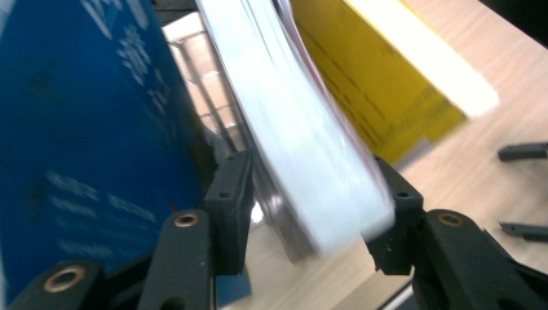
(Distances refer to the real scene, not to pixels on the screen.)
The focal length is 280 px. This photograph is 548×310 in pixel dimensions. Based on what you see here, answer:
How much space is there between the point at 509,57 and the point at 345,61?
39.1 cm

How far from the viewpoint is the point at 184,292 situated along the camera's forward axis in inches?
1.92

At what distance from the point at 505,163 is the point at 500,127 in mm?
48

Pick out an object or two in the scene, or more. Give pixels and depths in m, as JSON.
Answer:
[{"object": "yellow book", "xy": [380, 83], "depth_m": 0.120}, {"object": "blue book", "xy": [78, 129], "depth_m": 0.100}]

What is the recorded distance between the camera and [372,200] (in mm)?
74

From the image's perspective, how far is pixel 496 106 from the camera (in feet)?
1.15

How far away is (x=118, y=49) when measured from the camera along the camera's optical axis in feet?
0.43

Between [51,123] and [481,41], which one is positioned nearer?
[51,123]

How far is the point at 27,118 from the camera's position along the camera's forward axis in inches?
3.17

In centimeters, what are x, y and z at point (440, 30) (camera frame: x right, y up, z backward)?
(23.7, 17.9, -39.8)

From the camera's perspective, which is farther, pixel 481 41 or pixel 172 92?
pixel 481 41

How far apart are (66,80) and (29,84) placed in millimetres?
15

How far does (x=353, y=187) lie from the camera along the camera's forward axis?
8.9 cm

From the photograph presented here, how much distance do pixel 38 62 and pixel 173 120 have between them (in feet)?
0.38

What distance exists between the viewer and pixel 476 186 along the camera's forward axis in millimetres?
311

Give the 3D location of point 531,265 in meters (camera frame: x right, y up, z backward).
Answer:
(0.258, -0.111, -0.280)

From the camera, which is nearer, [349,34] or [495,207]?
[349,34]

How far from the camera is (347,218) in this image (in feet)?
0.29
